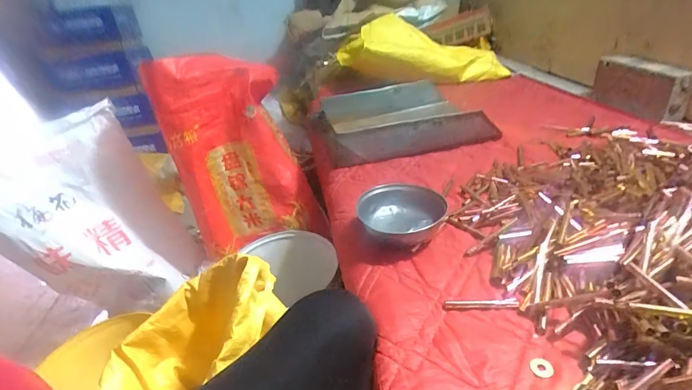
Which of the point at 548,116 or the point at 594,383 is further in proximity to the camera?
the point at 548,116

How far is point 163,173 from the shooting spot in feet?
7.033

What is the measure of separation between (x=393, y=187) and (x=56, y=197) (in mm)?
807

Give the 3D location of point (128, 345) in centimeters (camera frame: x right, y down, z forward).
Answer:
(-36.0, 24.9, 62.0)

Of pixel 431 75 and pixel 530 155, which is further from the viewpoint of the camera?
pixel 431 75

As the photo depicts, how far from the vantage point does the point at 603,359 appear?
0.384m

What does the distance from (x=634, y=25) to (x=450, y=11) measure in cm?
66.8

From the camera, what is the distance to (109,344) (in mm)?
785

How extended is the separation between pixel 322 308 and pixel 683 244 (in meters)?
0.420

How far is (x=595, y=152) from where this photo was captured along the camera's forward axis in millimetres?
752

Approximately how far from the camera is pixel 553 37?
1303mm

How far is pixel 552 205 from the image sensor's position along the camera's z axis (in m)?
0.536

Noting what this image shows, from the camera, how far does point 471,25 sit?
4.812ft

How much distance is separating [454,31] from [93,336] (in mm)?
1511

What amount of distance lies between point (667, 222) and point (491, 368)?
284 mm

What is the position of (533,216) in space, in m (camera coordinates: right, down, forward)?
(0.278, 0.032, 0.556)

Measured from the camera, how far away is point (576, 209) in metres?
0.543

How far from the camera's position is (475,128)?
832 millimetres

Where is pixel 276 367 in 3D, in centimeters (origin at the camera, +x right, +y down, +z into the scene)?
(-7.8, 19.3, 41.9)

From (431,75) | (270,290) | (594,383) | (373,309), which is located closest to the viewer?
(594,383)

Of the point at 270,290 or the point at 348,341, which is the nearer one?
the point at 348,341

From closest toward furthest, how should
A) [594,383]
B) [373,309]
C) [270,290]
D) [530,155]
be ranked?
1. [594,383]
2. [373,309]
3. [270,290]
4. [530,155]

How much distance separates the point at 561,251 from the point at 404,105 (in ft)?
2.336
